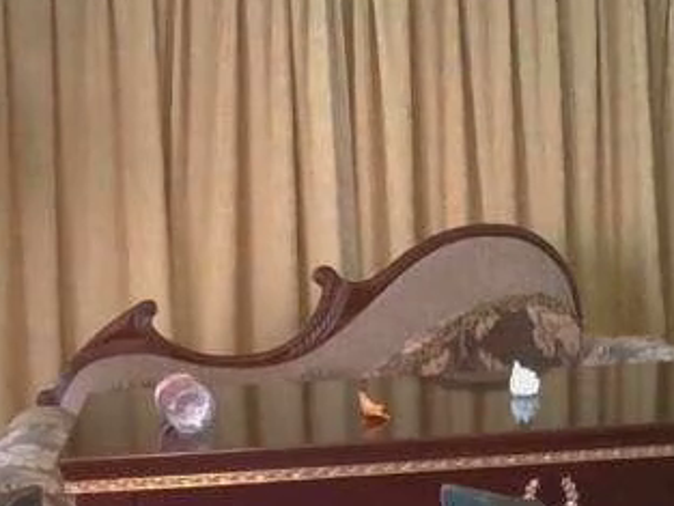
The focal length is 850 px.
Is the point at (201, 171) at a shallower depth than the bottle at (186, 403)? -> No
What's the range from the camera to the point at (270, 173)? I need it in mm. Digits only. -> 3169
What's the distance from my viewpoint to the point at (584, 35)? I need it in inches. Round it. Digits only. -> 137
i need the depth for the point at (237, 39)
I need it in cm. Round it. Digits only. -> 317
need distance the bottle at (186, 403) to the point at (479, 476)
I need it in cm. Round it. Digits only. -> 37
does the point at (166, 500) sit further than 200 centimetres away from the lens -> No
